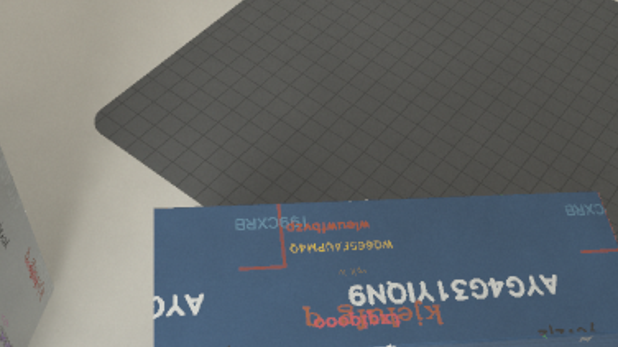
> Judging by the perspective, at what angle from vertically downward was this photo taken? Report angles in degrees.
Around 38 deg.
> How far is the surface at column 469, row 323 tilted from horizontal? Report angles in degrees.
Around 0 deg.
